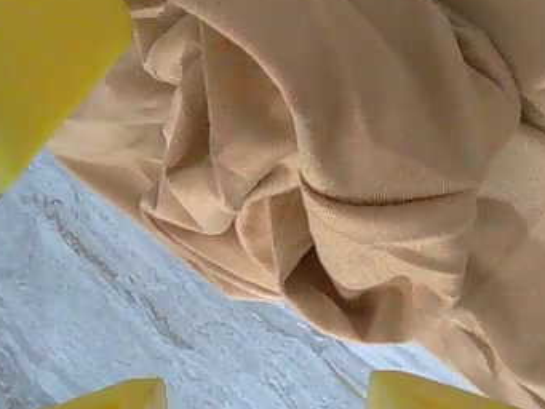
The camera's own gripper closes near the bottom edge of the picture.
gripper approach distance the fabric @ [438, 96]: 6 centimetres
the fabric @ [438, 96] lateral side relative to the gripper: right
